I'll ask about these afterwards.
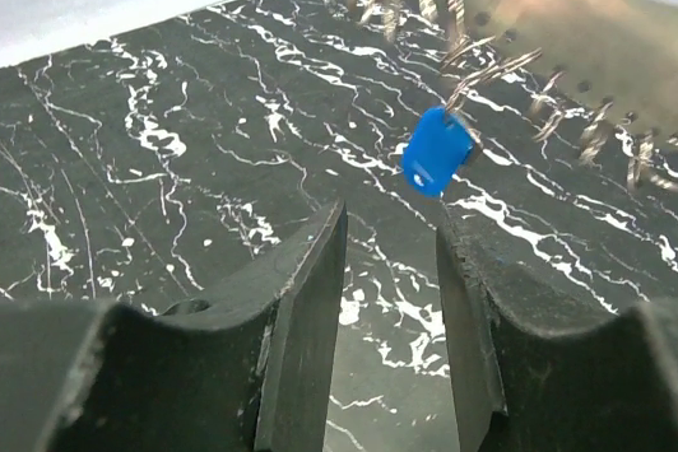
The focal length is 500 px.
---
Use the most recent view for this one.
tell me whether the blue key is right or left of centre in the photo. right
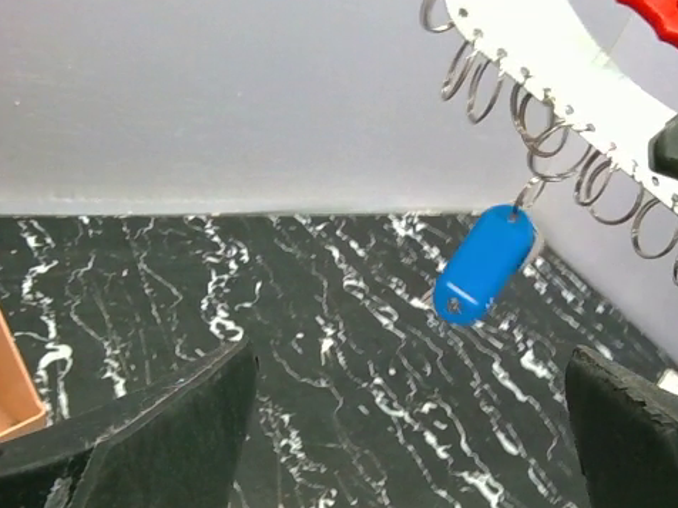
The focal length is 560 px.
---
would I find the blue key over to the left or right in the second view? right
